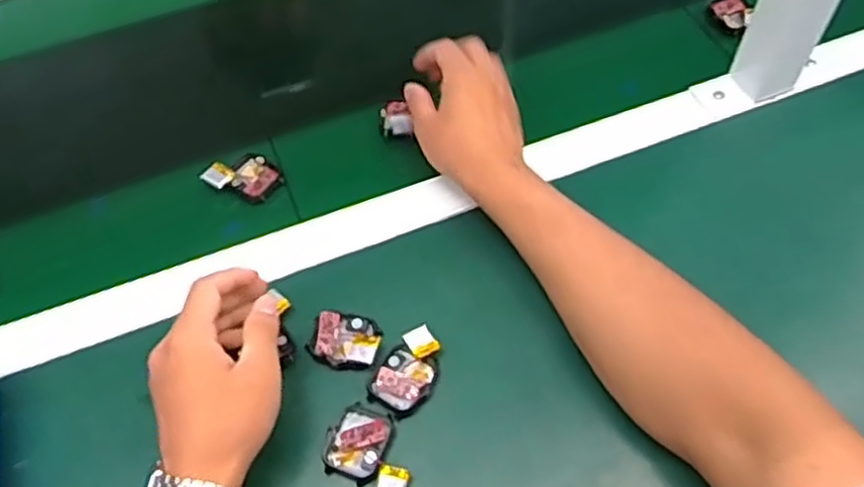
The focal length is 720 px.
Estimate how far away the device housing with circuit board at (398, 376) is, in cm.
49.4
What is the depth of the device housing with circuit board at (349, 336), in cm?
50.7
